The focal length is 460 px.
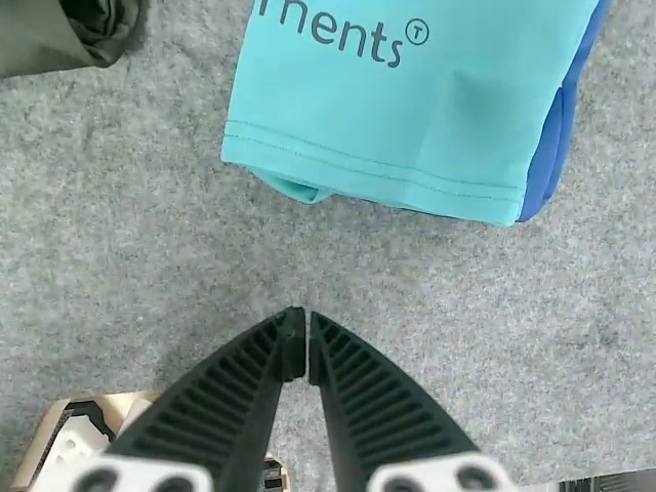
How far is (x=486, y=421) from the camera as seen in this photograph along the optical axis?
29.7 centimetres

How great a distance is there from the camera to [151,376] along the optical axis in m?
0.26

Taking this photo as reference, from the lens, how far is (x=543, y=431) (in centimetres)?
30.4

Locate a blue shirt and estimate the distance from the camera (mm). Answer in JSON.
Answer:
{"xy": [554, 154], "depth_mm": 231}

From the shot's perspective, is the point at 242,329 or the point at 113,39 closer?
the point at 113,39

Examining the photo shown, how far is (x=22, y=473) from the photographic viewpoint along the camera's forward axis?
0.26 metres

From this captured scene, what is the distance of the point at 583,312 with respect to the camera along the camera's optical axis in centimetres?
29.1

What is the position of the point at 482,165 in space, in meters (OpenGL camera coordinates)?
(0.067, 0.038, -0.215)

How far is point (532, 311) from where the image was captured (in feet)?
0.94

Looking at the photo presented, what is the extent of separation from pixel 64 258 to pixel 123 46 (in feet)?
0.36

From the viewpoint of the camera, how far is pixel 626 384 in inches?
12.10

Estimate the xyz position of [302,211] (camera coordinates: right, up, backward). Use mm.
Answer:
(-19, 19, -250)

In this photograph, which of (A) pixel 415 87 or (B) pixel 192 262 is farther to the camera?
(B) pixel 192 262

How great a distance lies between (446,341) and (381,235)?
3.11 inches

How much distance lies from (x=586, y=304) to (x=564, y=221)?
57mm

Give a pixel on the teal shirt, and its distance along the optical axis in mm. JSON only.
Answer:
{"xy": [410, 114], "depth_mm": 212}

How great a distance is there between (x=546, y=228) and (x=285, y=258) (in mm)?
156

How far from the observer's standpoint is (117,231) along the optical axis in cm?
23.8

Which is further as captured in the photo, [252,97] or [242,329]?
[242,329]
